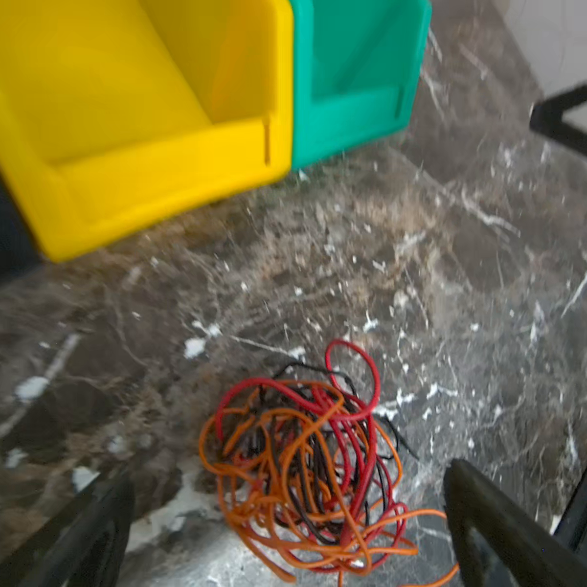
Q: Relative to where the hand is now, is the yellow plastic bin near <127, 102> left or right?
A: For alignment with the yellow plastic bin near <127, 102>, the direction of travel is left.
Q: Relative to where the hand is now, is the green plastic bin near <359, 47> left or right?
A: For alignment with the green plastic bin near <359, 47>, the direction of travel is right.
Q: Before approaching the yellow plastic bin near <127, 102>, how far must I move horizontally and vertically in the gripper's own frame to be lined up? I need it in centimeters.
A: Aligning the claw with the yellow plastic bin near <127, 102> in the tool frame takes 8.4 cm left and 9.4 cm up.
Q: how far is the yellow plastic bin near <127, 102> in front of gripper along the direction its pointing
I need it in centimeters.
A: The forward offset of the yellow plastic bin near <127, 102> from the gripper's fingertips along the approach axis is 14.0 cm.
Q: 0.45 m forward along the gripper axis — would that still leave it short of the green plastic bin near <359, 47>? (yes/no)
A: No.
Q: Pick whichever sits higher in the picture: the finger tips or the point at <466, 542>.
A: The finger tips are higher in the picture.
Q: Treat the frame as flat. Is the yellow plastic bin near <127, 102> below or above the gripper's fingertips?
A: The yellow plastic bin near <127, 102> appears above the gripper's fingertips in the frame.
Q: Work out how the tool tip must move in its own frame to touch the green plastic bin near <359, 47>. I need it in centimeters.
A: Using the gripper's own axes, the move from the fingertips to the green plastic bin near <359, 47> is 5.5 cm right, 13.0 cm up and 22.5 cm forward.
